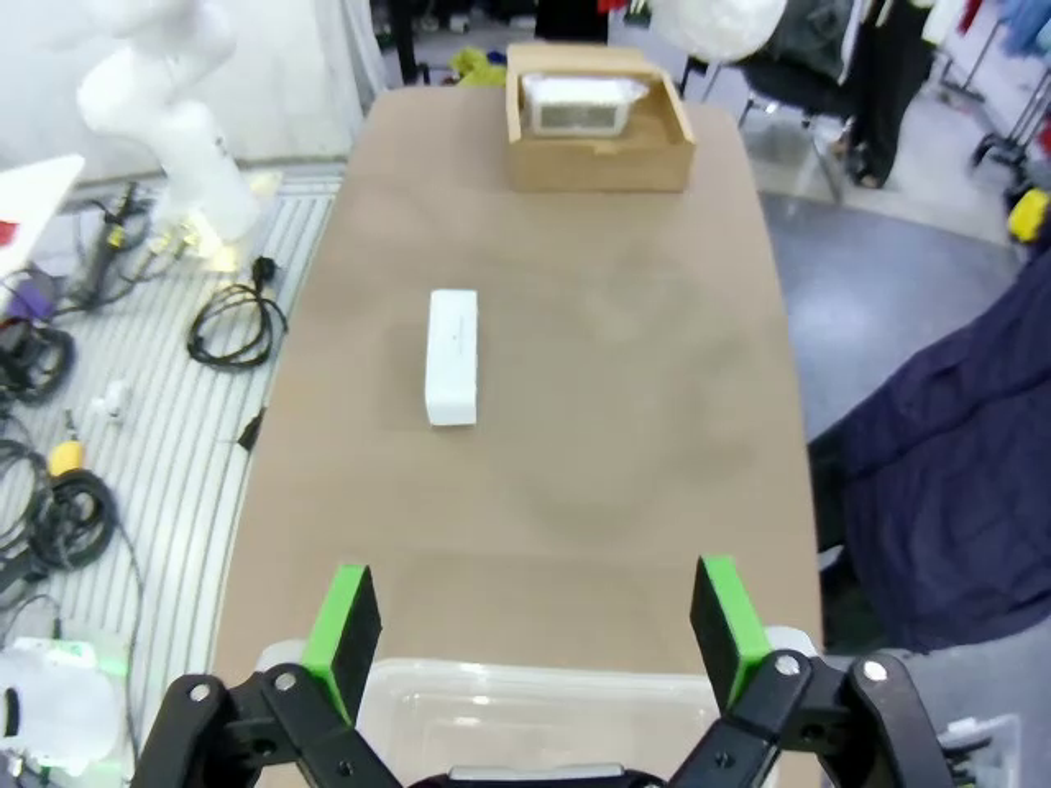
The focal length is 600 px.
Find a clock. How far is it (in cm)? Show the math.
Location: (452, 352)
Endpoints: (450, 426), (452, 290)
Size in the image = √((452 - 450)² + (426 - 290)²) = 136 px
Physical size ≈ 14.1 cm
Depth = focal length × physical size / size in the image = 600 × 14.1 / 136 = 62.2 cm
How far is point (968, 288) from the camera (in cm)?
191.6
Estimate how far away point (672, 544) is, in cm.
56.2
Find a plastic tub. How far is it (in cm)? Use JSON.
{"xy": [542, 708], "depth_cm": 49.0}
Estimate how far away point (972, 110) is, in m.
2.630
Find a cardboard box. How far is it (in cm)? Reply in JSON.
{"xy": [600, 148], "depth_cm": 71.1}
